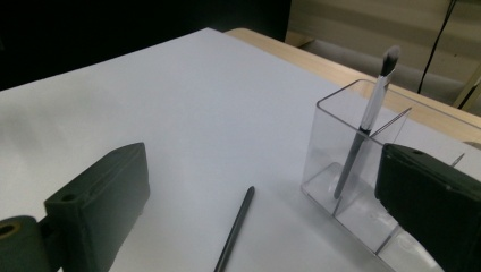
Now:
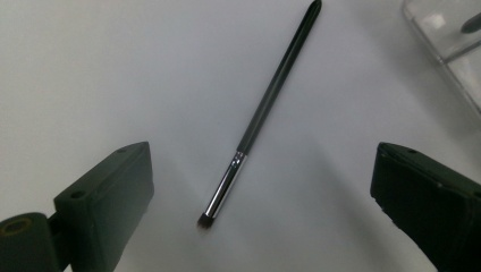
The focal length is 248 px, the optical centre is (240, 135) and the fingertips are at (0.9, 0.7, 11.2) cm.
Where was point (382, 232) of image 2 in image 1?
out of view
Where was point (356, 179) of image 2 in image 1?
out of view
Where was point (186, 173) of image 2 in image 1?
out of view
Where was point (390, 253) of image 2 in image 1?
out of view
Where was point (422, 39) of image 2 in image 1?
[316, 204]
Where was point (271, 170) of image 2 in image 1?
out of view
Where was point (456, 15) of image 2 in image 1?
[329, 189]
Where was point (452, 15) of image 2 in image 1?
[326, 189]
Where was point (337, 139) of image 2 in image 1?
out of view
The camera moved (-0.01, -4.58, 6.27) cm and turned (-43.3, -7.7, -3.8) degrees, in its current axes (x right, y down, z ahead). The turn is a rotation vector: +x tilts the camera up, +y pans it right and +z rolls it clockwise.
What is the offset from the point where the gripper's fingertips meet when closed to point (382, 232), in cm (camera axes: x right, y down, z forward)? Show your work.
Same point in image 1: out of view, so can't triangulate
Estimated depth ~ 13.4 cm
Right of the camera = (x - centre x) * depth / focal length = (382 - 240) * 13.4 / 248 = 7.7 cm
Down from the camera = (y - centre y) * depth / focal length = (232 - 135) * 13.4 / 248 = 5.2 cm
From the fingertips = (right, down, depth) - fingertips = (7.7, 5.2, 13.4) - (0.9, 0.7, 11.2) = (6.8, 4.5, 2.2) cm
Between the fingers? no
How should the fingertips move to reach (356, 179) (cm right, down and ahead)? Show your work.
Same point in image 1: out of view, so can't triangulate
Estimated depth ~ 13.8 cm
Right of the camera = (x - centre x) * depth / focal length = (356 - 240) * 13.8 / 248 = 6.5 cm
Down from the camera = (y - centre y) * depth / focal length = (179 - 135) * 13.8 / 248 = 2.4 cm
From the fingertips = (right, down, depth) - fingertips = (6.5, 2.4, 13.8) - (0.9, 0.7, 11.2) = (5.6, 1.7, 2.6) cm
Between the fingers? no
